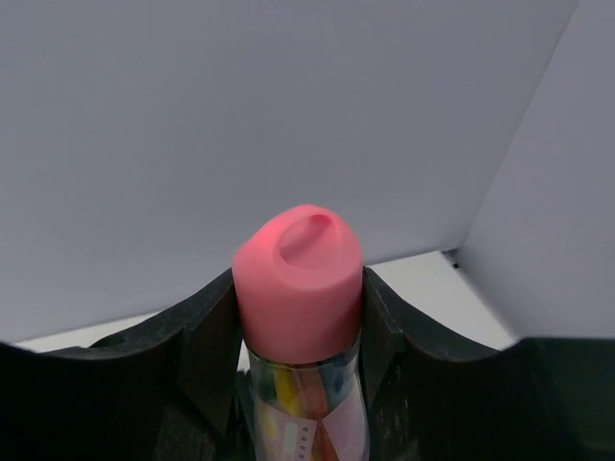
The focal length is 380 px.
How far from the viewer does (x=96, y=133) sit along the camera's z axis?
277 millimetres

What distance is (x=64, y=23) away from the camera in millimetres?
229

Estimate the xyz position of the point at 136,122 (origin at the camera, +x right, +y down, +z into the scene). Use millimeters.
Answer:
(-135, -79, 282)

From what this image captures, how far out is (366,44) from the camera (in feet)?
1.000

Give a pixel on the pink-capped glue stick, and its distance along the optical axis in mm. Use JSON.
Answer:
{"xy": [300, 264], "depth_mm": 117}

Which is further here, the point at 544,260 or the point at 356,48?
the point at 544,260

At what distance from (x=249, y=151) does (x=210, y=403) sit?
0.857 ft

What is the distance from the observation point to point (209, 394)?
0.096 metres

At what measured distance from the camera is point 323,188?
0.389m

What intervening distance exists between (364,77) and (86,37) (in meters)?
0.207

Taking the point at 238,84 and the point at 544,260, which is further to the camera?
the point at 544,260

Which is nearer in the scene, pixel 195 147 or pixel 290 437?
pixel 290 437

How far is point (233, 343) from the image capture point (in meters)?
0.120

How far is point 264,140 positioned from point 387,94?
0.392 ft

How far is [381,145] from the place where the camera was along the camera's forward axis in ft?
1.241

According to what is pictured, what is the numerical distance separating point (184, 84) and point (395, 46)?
6.88 inches

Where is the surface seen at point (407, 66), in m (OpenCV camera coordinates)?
(0.081, -0.142, 0.331)

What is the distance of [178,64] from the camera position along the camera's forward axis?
0.874 feet
